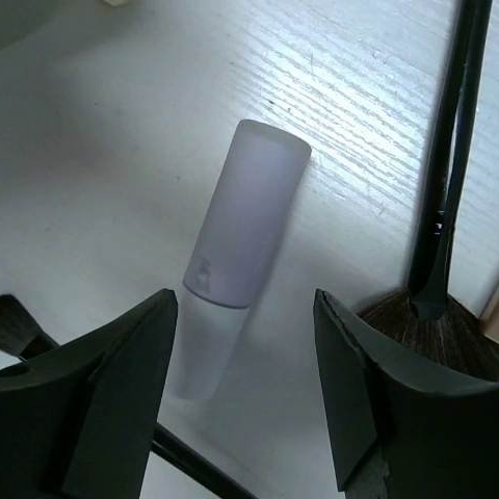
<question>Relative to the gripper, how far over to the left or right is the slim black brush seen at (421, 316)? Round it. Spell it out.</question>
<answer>right by seven centimetres</answer>
